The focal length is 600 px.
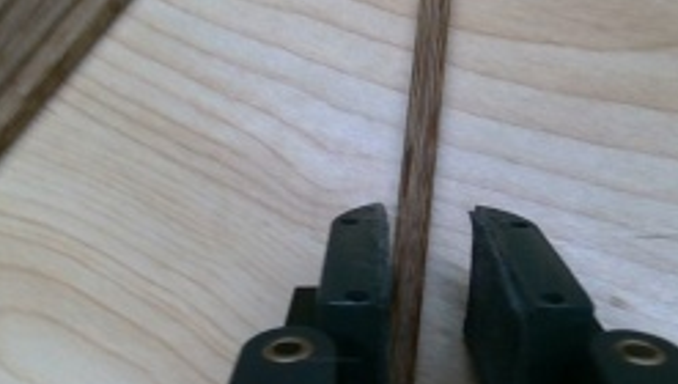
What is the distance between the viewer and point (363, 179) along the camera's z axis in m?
0.12

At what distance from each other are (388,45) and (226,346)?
0.247 feet

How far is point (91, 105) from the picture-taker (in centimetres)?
14.0

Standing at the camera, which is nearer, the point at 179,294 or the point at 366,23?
the point at 179,294

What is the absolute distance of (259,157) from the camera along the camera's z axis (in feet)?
0.42

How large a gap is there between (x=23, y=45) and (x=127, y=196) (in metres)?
0.05

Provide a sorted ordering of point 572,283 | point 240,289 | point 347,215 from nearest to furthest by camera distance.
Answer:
point 572,283 < point 347,215 < point 240,289

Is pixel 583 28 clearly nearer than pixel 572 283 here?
No

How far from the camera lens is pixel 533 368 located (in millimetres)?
72

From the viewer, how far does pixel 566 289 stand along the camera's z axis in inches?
2.90

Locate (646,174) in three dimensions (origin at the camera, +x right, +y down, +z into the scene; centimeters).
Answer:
(6.2, -0.4, 11.7)

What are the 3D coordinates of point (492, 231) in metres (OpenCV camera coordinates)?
(0.023, 0.006, 0.087)

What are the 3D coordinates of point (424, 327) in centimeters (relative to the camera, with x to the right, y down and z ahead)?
(1.5, 2.4, 10.3)

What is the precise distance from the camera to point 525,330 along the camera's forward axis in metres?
0.07

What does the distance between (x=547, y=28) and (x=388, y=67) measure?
1.47 inches

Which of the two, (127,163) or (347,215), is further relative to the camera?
(127,163)

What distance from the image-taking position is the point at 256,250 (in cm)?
12.0

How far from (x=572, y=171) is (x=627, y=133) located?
0.050 feet

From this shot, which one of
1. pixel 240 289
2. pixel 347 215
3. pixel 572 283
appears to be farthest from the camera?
pixel 240 289

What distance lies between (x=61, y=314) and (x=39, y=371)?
0.01 m

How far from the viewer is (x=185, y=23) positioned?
0.15 meters

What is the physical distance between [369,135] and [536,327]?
0.07m

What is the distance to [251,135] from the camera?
132 millimetres
